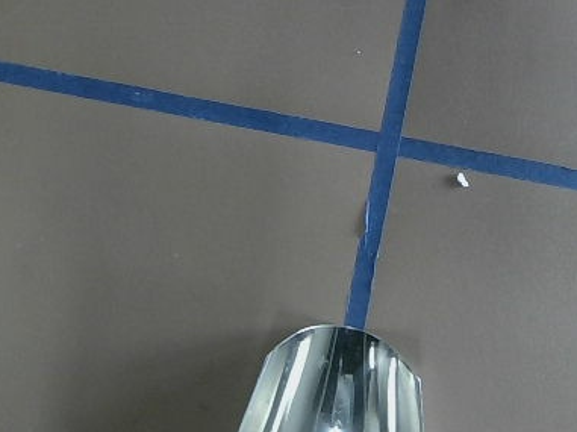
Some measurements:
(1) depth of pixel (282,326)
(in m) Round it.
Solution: 0.34 m
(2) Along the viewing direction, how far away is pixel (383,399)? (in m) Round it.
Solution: 0.33 m
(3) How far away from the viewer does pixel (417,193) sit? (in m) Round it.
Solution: 0.34 m
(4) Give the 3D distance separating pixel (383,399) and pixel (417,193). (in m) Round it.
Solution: 0.10 m
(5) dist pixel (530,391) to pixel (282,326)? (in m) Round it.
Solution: 0.12 m
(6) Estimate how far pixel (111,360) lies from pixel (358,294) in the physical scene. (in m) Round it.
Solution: 0.12 m
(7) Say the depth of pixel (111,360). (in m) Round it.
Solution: 0.35 m
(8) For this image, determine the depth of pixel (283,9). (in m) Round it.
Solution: 0.34 m
